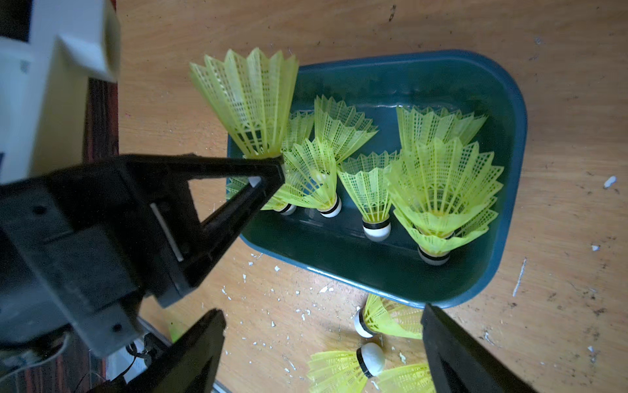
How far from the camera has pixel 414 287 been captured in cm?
17.2

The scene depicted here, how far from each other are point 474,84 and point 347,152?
0.328 feet

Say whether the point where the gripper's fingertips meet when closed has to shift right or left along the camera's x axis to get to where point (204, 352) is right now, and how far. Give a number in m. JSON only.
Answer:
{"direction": "left", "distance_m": 0.045}

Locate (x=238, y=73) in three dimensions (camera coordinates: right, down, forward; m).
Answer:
(-0.052, -0.075, 0.146)

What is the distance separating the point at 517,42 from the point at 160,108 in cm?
50.2

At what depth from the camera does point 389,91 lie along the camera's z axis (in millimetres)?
199

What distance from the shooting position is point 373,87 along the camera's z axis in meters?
0.19

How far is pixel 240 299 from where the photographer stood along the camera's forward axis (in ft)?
1.11

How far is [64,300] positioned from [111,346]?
0.068 ft

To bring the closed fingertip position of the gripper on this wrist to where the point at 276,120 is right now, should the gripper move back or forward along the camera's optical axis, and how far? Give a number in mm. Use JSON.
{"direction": "forward", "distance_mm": 59}

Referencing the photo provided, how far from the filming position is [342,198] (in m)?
0.24

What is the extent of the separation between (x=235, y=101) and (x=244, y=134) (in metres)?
0.02

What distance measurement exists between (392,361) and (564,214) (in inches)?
7.80

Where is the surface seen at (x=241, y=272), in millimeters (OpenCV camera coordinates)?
(-113, 110, 333)

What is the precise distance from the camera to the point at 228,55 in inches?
5.70

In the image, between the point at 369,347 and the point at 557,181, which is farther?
the point at 369,347

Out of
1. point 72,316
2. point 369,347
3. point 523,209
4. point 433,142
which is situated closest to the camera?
point 72,316

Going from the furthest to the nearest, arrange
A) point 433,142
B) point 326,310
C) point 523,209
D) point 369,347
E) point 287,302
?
point 287,302 > point 326,310 > point 369,347 > point 523,209 > point 433,142

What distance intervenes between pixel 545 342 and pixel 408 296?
4.77 inches

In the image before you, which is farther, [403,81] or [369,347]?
[369,347]

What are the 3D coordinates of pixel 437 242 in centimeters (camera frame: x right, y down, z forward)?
(8.9, 3.2, 16.1)

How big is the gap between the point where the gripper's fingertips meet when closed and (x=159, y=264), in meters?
0.07

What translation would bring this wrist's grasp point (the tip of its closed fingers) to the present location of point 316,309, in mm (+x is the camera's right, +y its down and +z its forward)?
(1, 81, 178)

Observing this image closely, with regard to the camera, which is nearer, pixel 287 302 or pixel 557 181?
pixel 557 181

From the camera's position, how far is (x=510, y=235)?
18.1 cm

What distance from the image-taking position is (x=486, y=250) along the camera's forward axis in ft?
0.46

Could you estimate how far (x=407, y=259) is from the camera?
20.9 centimetres
